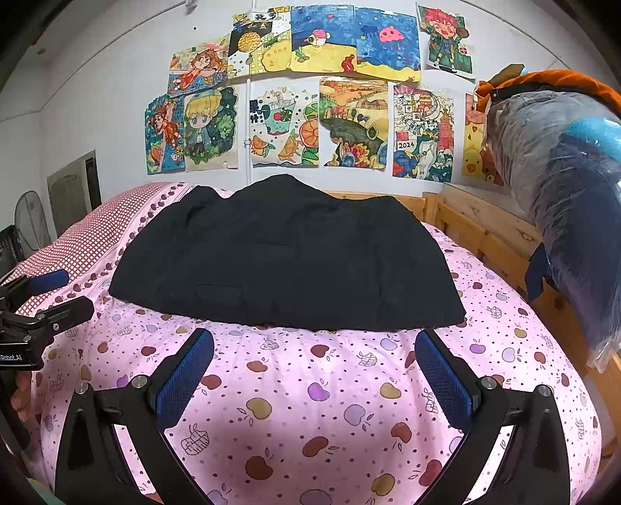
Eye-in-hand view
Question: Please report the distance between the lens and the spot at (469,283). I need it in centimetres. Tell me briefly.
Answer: Measured from the camera, the spot at (469,283) is 31.8 centimetres away.

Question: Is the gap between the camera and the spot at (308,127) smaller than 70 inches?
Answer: Yes.

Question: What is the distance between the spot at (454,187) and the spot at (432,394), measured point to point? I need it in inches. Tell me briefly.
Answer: The distance from the spot at (454,187) to the spot at (432,394) is 30.4 inches.

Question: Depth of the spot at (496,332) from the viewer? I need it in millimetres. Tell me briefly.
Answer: The distance between the lens and the spot at (496,332) is 224 millimetres.

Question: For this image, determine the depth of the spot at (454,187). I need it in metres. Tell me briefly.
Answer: The spot at (454,187) sits 0.717 metres from the camera.

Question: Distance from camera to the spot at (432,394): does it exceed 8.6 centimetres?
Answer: Yes.

